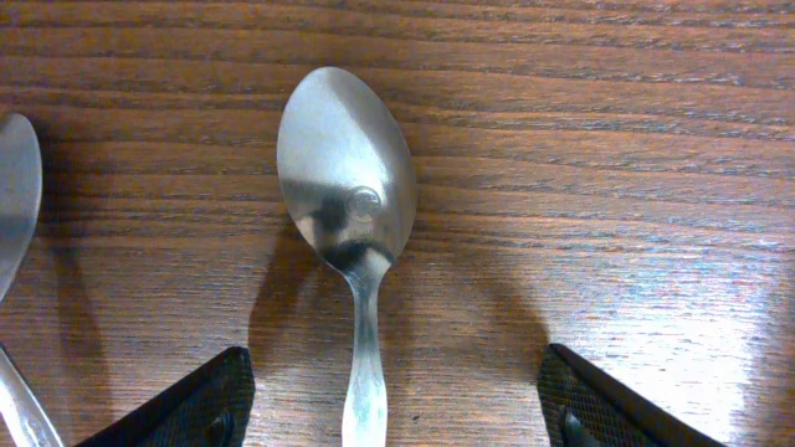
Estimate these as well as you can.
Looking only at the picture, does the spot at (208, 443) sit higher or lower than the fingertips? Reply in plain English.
The spot at (208, 443) is lower in the picture.

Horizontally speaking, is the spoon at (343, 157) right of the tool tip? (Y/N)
N

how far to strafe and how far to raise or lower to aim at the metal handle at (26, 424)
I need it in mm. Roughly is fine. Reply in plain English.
85 millimetres to the left and 10 millimetres down in the tool frame.

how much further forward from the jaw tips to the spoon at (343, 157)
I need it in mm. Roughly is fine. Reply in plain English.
Close to 7 millimetres.

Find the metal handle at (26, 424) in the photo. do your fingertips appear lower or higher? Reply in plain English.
In the photo, the fingertips appear higher than the metal handle at (26, 424).

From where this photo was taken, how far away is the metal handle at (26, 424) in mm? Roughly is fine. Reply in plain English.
It's 93 millimetres away.

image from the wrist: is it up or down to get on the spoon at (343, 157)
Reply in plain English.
The answer is up.

